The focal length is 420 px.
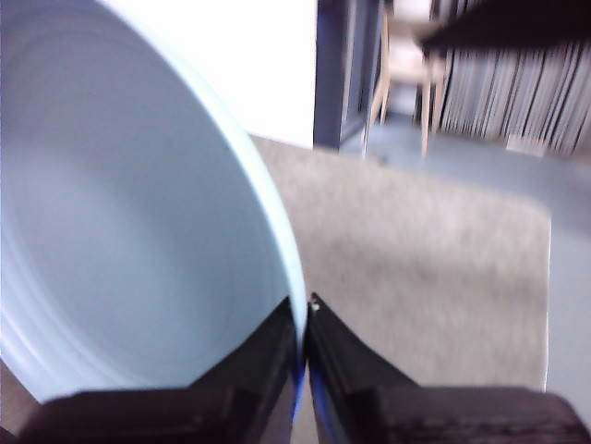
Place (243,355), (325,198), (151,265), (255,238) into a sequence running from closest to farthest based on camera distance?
(243,355) → (255,238) → (151,265) → (325,198)

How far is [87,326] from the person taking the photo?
201mm

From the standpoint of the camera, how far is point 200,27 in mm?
950

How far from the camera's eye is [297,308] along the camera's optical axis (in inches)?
4.48

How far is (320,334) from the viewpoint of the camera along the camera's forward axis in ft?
0.333

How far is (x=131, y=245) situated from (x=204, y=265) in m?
0.036

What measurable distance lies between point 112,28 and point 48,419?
0.114m

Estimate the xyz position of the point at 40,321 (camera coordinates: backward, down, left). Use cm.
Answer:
(-20.5, 4.8, 12.7)

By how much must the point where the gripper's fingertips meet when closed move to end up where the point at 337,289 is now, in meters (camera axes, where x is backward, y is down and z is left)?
(-0.415, 0.056, -0.044)

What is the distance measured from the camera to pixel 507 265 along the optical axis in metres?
0.580

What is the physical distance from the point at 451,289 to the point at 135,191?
46.7 cm

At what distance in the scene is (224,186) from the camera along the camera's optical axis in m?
0.133

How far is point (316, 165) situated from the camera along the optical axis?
833mm

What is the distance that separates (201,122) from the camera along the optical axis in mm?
126

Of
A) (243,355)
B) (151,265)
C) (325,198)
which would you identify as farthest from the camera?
(325,198)

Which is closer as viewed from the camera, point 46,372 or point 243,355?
point 243,355

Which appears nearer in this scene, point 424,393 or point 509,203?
point 424,393

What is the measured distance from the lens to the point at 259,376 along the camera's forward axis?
0.270 ft

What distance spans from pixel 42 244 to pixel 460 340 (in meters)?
0.423

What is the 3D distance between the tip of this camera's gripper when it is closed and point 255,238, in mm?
32

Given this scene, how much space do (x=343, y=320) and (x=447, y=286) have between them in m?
0.152

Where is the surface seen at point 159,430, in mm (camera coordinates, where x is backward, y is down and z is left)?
(-52, 26, 18)

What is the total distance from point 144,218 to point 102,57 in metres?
0.058

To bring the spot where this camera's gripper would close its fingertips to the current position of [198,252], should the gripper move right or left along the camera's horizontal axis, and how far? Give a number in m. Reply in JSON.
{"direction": "left", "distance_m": 0.040}

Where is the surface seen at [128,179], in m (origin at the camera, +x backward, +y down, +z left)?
(-0.156, -0.016, 0.064)

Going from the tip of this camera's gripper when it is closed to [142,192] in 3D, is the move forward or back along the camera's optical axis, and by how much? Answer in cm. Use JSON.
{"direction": "forward", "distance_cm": 3.3}

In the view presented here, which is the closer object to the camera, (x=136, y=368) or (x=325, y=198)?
(x=136, y=368)
